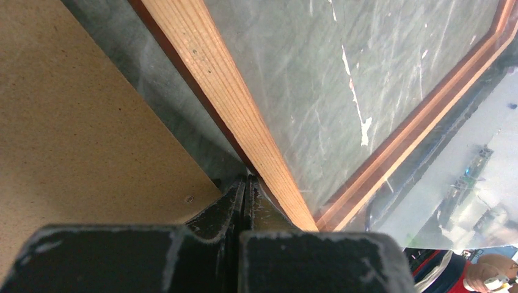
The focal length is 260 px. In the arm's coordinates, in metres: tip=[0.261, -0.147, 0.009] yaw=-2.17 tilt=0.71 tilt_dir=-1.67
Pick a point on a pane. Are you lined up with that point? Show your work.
Pane: at (400, 39)
Where the gripper would land, going straight down: (246, 178)
Offset right in the image ≈ 0.136 m
Offset up in the image ≈ 0.060 m
Image right, in the arm's axes = (cos(yaw), sin(yaw)) = (cos(-2.17), sin(-2.17)) = (-0.564, -0.826)
Image up, in the arm's axes = (-sin(yaw), cos(yaw)) = (0.826, -0.564)
Move = offset right * image right + offset up * image up = 0.136 * (-0.564, -0.826) + 0.060 * (0.826, -0.564) = (-0.027, -0.146) m
Target = tip + move = (0.261, -0.147) + (-0.027, -0.146) = (0.234, -0.293) m
Length of the move = sqrt((-0.027)^2 + (-0.146)^2) = 0.148 m
Lined up (within 0.02 m)? 0.148 >= 0.02, so no
